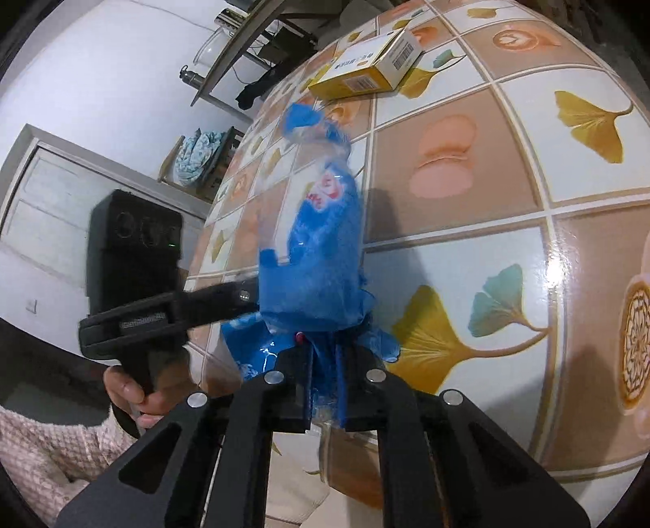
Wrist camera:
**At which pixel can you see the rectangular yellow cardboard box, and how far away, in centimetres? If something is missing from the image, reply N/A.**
(368, 65), 14.6 cm

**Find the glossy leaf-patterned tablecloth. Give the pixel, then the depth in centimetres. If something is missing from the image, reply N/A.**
(488, 228), 8.5 cm

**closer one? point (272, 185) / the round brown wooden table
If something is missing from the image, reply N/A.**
N/A

